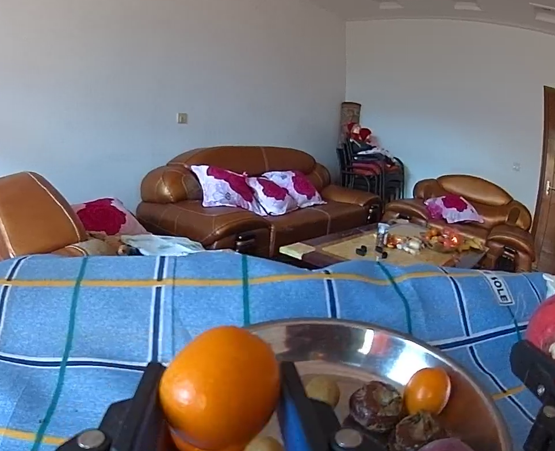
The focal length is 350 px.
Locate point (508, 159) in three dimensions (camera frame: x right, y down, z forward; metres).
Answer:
(2.638, -0.854, 3.331)

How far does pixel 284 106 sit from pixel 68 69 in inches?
88.69

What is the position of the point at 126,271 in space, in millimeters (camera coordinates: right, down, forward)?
(-139, 41, 303)

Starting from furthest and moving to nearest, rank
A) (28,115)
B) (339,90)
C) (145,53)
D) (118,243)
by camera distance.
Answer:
(339,90) > (145,53) > (28,115) > (118,243)

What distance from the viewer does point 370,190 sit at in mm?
3943

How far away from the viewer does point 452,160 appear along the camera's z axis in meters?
3.759

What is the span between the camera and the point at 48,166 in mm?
1998

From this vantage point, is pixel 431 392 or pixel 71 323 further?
pixel 71 323

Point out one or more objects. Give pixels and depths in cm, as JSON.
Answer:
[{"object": "blue checked cloth", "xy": [30, 317], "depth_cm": 25.2}, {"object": "steel bowl", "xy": [352, 334], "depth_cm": 28.4}]

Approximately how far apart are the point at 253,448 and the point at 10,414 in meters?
0.180

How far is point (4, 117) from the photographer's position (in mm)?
1695

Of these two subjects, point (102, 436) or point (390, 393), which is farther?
point (390, 393)

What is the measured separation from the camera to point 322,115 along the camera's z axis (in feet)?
13.783

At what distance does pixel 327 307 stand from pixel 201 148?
2809mm

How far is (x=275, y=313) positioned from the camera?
0.296 meters

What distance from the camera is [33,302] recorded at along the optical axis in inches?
10.24

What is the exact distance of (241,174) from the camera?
9.217ft

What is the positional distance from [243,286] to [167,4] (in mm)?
2990
